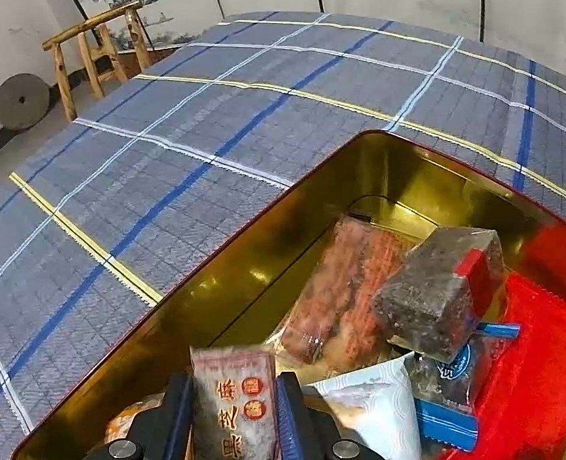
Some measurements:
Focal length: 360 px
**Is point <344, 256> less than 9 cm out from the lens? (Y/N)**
N

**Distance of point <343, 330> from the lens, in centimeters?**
14.3

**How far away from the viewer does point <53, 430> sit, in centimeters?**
10.0

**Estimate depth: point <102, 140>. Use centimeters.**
33.2

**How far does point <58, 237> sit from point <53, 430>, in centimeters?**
18.2

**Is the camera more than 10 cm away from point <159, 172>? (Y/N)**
Y

